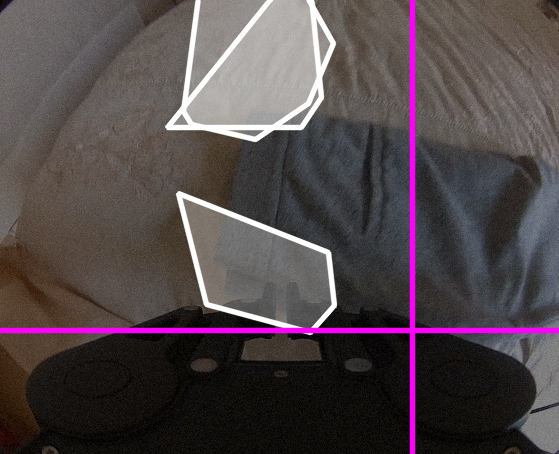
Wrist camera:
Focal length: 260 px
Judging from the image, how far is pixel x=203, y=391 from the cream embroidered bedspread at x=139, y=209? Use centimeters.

23.0 cm.

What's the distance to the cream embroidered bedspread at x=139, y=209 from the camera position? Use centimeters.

23.2 cm.

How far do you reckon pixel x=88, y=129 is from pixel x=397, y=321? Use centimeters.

39.6 cm.

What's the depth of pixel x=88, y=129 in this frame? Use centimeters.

26.1 cm.

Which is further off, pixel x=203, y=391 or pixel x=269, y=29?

Pixel x=269, y=29.

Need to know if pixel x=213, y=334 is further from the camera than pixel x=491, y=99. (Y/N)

N.

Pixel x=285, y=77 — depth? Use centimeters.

27.8 cm.

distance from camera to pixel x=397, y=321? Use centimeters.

8.3 cm.

